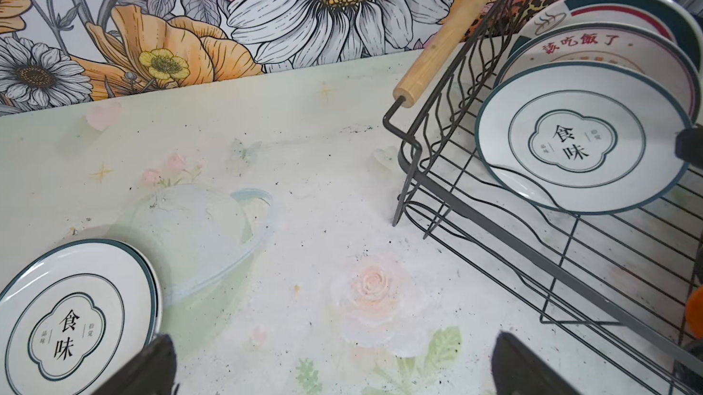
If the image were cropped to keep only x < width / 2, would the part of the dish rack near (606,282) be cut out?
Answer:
yes
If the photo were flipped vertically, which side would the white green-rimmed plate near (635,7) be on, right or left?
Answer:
right
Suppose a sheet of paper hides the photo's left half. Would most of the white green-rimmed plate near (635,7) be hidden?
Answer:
no
